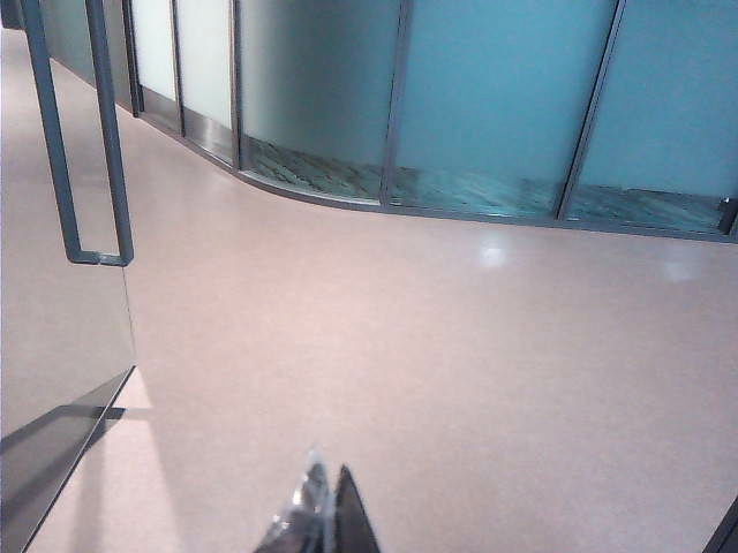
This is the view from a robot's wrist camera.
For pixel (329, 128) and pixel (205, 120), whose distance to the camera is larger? Pixel (205, 120).
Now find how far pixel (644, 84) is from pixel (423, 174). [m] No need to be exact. 1.1 metres.
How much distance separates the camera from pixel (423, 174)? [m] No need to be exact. 2.5 metres.
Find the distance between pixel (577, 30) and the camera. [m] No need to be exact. 2.2 metres.
